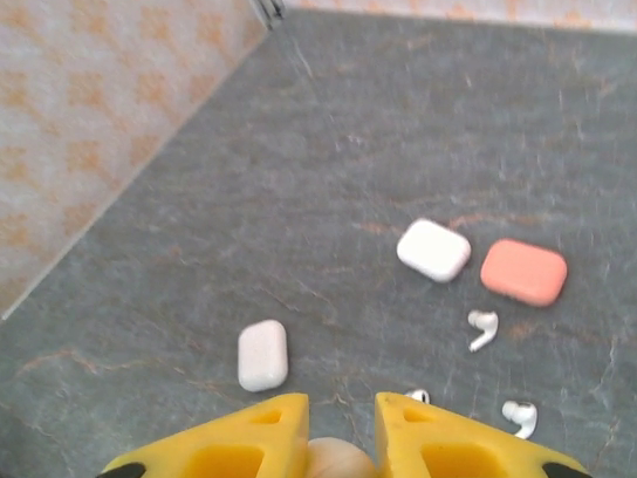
<question>how far away is the worktop @ (431, 104) from the camera in this shot</question>
<answer>Roughly 0.504 metres from the viewpoint.</answer>
<question>how far away is the surface at (128, 97) from the camera in this shot</question>
<answer>Roughly 0.701 metres from the viewpoint.</answer>
<question>how far away is the surface at (206, 218) from the camera in this shot</question>
<answer>Roughly 0.548 metres from the viewpoint.</answer>
<question>how far away is the surface at (45, 458) from the camera in this shot</question>
<answer>Roughly 0.450 metres from the viewpoint.</answer>
<question>how far away is the surface at (603, 449) from the camera in this shot</question>
<answer>Roughly 0.277 metres from the viewpoint.</answer>
